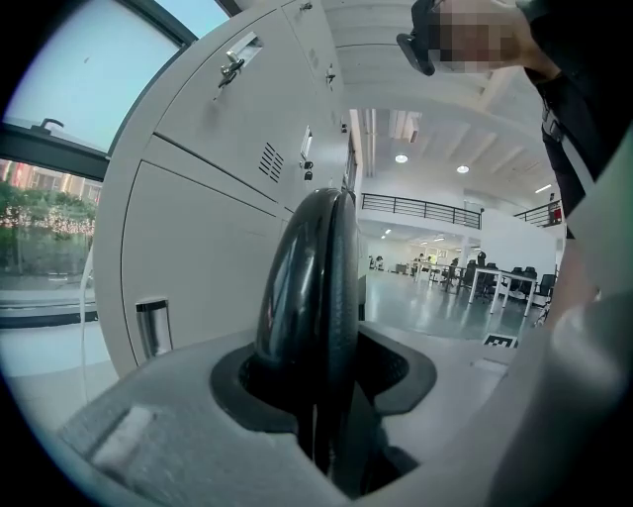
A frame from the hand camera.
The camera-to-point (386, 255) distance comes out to 7.2 m.
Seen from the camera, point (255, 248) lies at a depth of 0.3 m.
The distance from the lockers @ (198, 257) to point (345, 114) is 1.0 m.
